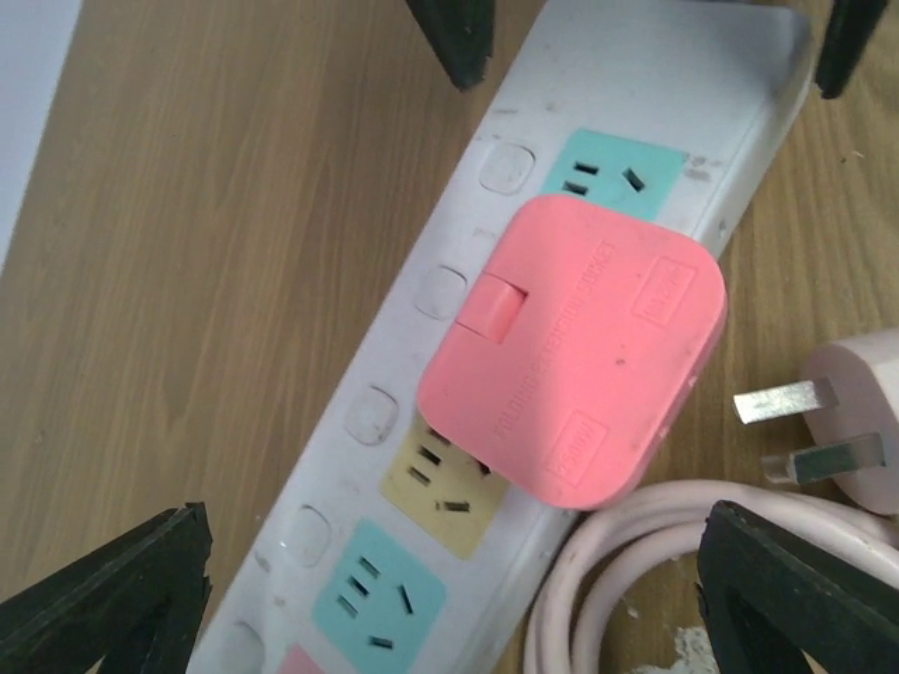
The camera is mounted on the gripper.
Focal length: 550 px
If this photo were flipped horizontally, left to right, would the white plug at pixel 847,392 be on the right or left side of the white plastic power strip at pixel 357,583? Answer: left
If this photo were rotated a quarter turn counterclockwise, would the white plug at pixel 847,392 end up below or above the white plastic power strip at pixel 357,583? Answer: above
A caption banner slides in from one edge of the photo. From which edge, bottom or top, must it come to cover the white plug at pixel 847,392 before the white plastic power strip at pixel 357,583? Answer: top
